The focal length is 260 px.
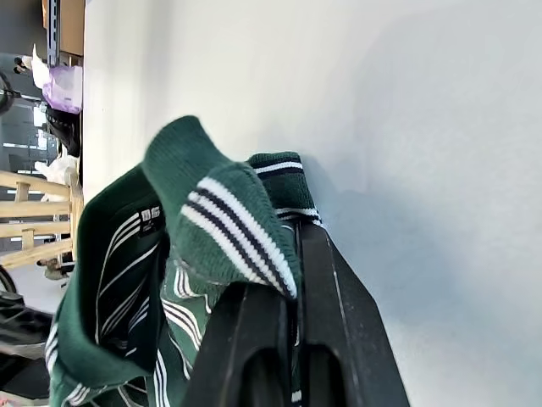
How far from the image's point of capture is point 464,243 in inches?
2.77

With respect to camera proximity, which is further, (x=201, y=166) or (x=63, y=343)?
(x=63, y=343)

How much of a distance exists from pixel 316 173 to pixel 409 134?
0.119ft

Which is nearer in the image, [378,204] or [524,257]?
[524,257]

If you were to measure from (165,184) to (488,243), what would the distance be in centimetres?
8.4

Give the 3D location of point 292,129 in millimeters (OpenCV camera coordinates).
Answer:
(7, -39, 115)

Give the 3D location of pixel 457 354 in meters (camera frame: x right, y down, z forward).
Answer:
(0.051, 0.039, 0.072)

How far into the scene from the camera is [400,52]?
0.080 m

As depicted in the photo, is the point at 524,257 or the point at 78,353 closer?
the point at 524,257

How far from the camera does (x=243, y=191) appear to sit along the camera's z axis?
0.198 feet

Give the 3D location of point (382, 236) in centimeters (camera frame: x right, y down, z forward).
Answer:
(3.5, 0.7, 8.6)

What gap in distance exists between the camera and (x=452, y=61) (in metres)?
0.071

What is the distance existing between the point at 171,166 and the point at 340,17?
8.5cm

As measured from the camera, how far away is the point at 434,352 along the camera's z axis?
76 millimetres

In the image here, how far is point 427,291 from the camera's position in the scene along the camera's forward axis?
0.077 m

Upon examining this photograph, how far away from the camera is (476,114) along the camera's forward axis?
6.8cm

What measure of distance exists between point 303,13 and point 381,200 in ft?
0.284

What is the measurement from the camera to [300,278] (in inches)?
2.40

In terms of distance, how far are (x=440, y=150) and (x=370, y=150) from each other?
21mm

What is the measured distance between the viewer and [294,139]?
11.4 centimetres

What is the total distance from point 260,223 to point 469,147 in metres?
0.060
